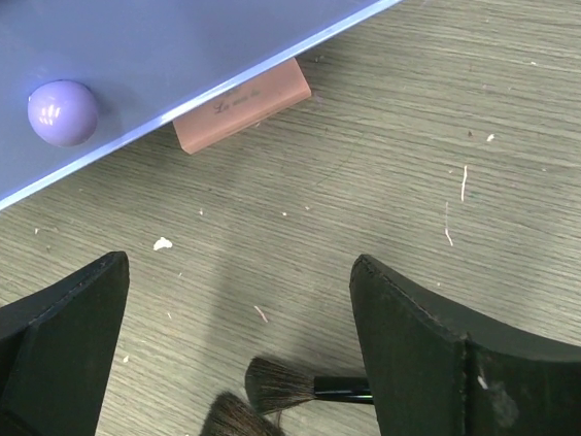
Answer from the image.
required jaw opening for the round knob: 1.8 centimetres
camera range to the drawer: 12.0 centimetres
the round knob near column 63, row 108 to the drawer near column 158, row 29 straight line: 3.3 centimetres
